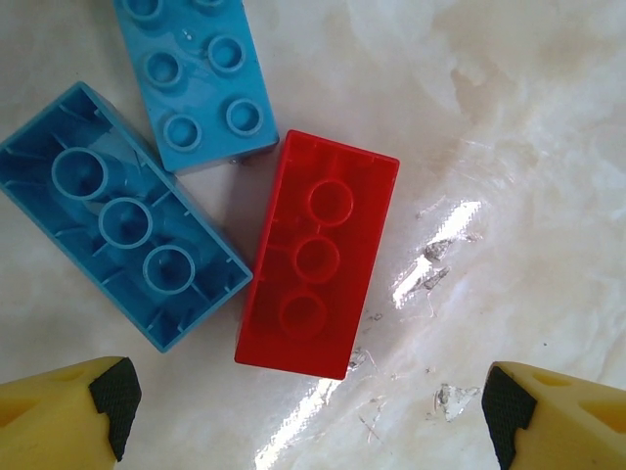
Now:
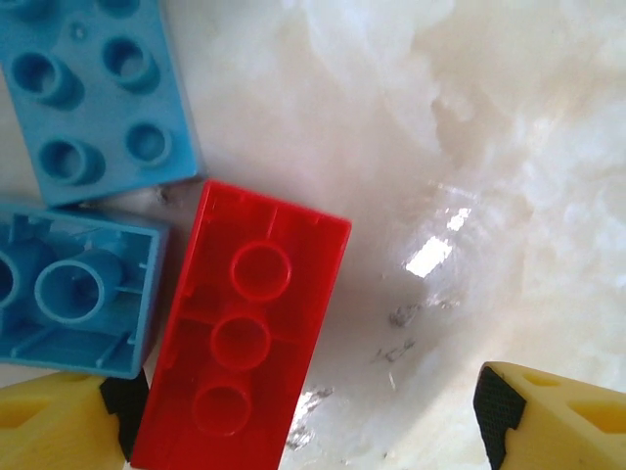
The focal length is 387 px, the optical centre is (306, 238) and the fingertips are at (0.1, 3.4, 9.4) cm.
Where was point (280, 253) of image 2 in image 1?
[345, 187]
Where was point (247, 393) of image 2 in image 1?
[323, 302]
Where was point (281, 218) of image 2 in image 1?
[344, 160]
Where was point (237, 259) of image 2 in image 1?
[311, 194]
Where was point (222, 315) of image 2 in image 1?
[301, 239]
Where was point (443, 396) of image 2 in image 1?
[473, 317]
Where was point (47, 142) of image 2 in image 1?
[167, 120]
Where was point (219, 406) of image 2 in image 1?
[300, 314]
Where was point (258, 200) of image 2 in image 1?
[327, 145]
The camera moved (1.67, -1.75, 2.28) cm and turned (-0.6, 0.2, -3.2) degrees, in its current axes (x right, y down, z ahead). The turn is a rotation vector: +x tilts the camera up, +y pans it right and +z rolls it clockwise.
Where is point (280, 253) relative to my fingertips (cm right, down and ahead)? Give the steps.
Match in image 1: (345, 187)
Lens distortion: small
Corrected for the turn = (345, 187) rotated by (0.6, -0.2, 3.2) degrees = (347, 185)
Shift in y = 185 - 253 = -68 px
Pixels from centre = 185 - 238 = -53 px
Depth = (focal length * move down - pixels from centre * move ahead) / shift = (387 * (-1.75) - (-53) * 2.28) / (-68) = (-677.25 - (-120.84)) / (-68) = -556.41 / (-68) = 8.2 cm
Right of the camera = (x - centre x) * depth / focal length = (280 - 306) * 8.2 / 387 = -0.6 cm
Down from the camera = (y - centre y) * depth / focal length = (253 - 238) * 8.2 / 387 = 0.3 cm
Offset = (right, down, depth) - fingertips = (-0.6, 0.3, 8.2) - (0.1, 3.4, 9.4) = (-0.7, -3.1, -1.2) cm
Between the fingers? no
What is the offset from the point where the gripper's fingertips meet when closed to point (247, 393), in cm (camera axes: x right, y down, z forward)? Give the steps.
Match in image 1: (323, 302)
Lens distortion: small
Corrected for the turn = (323, 302) rotated by (0.6, -0.2, 3.2) degrees = (318, 299)
Shift in y = 299 - 393 = -94 px
Pixels from centre = 299 - 238 = 61 px
Depth = (focal length * move down - pixels from centre * move ahead) / shift = (387 * (-1.75) - 61 * 2.28) / (-94) = (-677.25 - 139.08) / (-94) = -816.33 / (-94) = 8.7 cm
Right of the camera = (x - centre x) * depth / focal length = (247 - 306) * 8.7 / 387 = -1.3 cm
Down from the camera = (y - centre y) * depth / focal length = (393 - 238) * 8.7 / 387 = 3.5 cm
Offset = (right, down, depth) - fingertips = (-1.3, 3.5, 8.7) - (0.1, 3.4, 9.4) = (-1.4, 0.1, -0.7) cm
Between the fingers? yes
